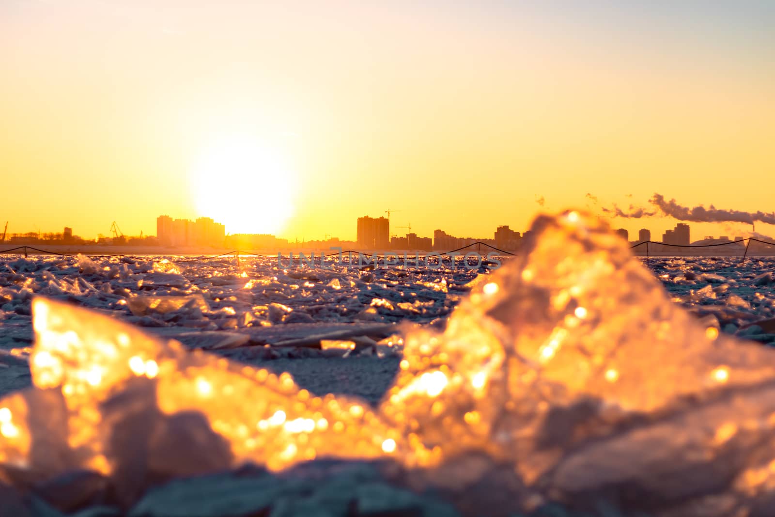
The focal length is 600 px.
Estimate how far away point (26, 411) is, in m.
1.77
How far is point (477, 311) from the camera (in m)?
1.77
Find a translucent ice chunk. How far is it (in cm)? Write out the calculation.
Location: (165, 304)
Endpoints: (127, 305), (206, 302)
Size in the image = sqrt((206 - 127)^2 + (305 - 302)^2) = 79 px
Actual size ≈ 65.0 cm
Distance from the camera = focal length * actual size / size in the image = 600 * 65.0 / 79 = 493.7 cm
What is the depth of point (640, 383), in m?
1.70
